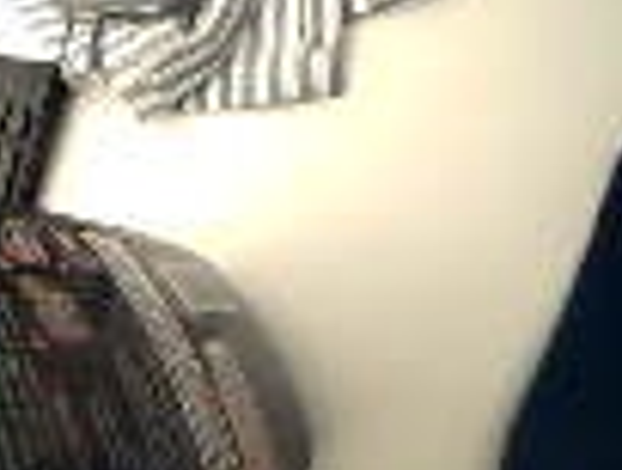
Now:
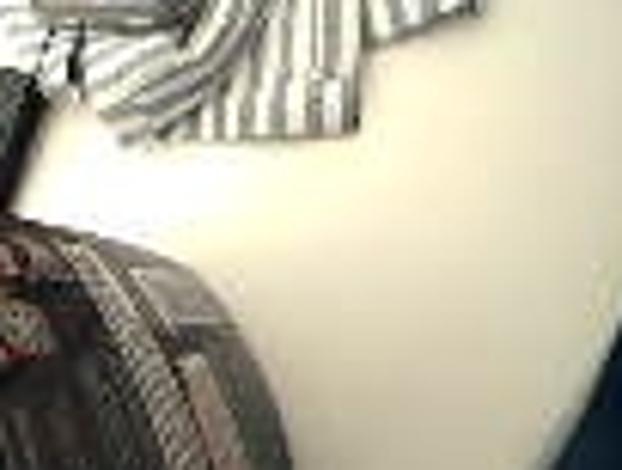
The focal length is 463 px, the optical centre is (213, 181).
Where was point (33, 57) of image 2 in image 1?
[56, 48]
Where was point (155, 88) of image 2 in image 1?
[166, 68]
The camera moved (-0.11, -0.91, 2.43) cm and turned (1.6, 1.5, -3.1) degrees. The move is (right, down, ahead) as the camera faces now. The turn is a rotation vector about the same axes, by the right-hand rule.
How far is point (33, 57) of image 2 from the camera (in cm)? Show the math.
In image 1: (56, 48)
Lens distortion: too large to triangulate
Estimated depth ≈ 20.6 cm
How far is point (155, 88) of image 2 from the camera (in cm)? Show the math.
In image 1: (166, 68)
Lens distortion: small
Without the rotation = (166, 68) rotated by (-1.6, -1.5, 3.1) degrees = (160, 79)
Parallax in y = 79 − 88 = -9 px, too small to triangulate
Estimated depth ≈ 17.8 cm
